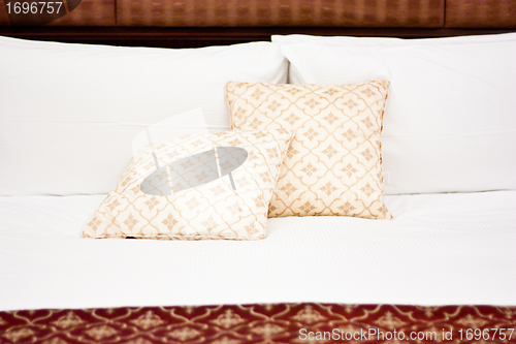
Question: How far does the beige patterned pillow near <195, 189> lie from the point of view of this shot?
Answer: The depth is 1257mm.

